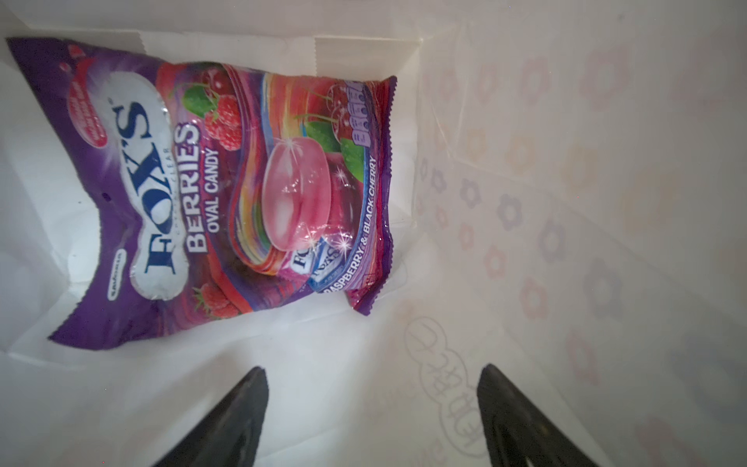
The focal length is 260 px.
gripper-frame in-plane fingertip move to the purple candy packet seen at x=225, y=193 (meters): 0.062 to the left and 0.049 up
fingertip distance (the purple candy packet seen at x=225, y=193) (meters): 0.092
